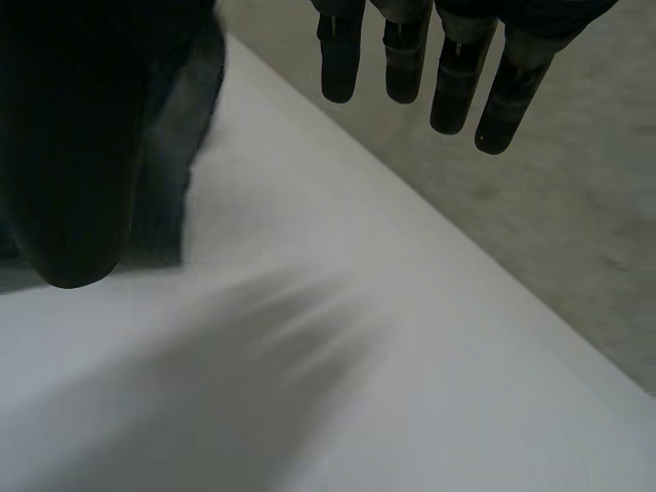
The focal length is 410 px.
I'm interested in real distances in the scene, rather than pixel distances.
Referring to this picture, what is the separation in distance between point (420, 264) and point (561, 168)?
12.06 inches

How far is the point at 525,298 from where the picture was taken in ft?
1.935

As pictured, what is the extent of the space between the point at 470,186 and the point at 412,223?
0.177 meters

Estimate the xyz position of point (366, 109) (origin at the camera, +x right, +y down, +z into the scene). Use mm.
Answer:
(75, -239, 721)

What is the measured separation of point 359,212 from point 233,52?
50.0cm

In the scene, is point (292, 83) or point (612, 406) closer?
point (612, 406)

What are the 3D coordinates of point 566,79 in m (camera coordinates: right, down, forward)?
(0.341, -0.230, 0.563)

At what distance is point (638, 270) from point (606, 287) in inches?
1.78

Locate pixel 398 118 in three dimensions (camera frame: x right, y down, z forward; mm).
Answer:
(127, -214, 696)

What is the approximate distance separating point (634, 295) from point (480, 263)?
0.704 feet

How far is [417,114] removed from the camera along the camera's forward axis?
0.677 m

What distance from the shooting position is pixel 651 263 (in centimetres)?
54.9

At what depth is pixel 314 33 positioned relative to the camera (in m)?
0.747

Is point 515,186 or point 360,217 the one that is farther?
point 515,186

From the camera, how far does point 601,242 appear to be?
1.885 feet

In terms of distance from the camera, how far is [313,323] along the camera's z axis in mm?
277

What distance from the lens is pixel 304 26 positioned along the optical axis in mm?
755

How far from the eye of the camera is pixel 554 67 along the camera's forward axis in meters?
0.567

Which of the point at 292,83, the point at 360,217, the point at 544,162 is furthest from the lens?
the point at 292,83

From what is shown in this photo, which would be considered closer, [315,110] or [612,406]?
[612,406]

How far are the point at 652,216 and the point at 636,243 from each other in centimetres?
4.0

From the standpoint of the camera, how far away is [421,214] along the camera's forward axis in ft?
1.993

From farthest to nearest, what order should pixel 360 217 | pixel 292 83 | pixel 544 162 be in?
pixel 292 83, pixel 544 162, pixel 360 217
